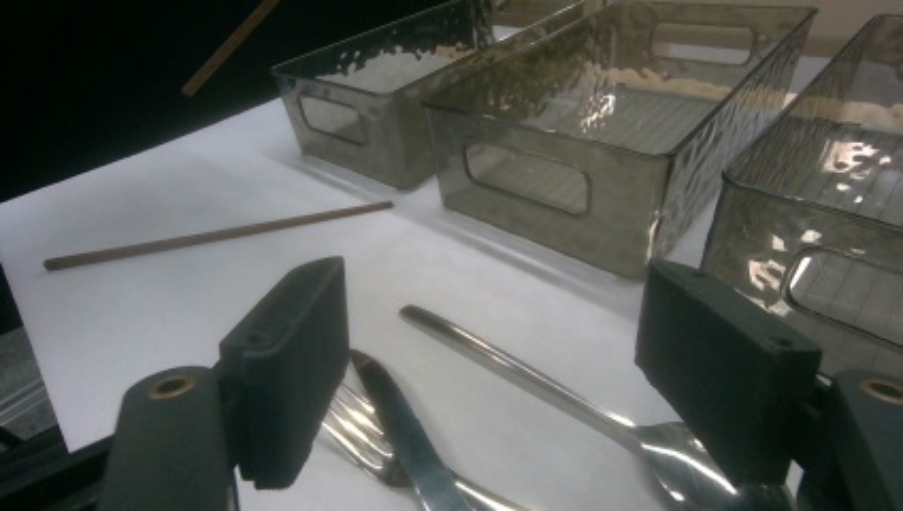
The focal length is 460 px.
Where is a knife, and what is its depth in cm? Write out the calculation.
Location: (427, 471)
Opposite edges: (390, 442), (421, 424)
Size in pixels = √((421 − 390)² + (442 − 424)²) = 36 px
True size ≈ 1.4 cm
Distance from the camera = focal length × true size / size in pixels = 460 × 1.4 / 36 = 17.9 cm
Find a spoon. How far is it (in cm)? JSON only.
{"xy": [697, 486], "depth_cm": 16.6}
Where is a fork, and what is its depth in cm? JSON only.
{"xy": [352, 426], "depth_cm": 20.3}
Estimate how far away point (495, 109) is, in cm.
34.5
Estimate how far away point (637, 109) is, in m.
0.41
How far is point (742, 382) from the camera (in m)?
0.07
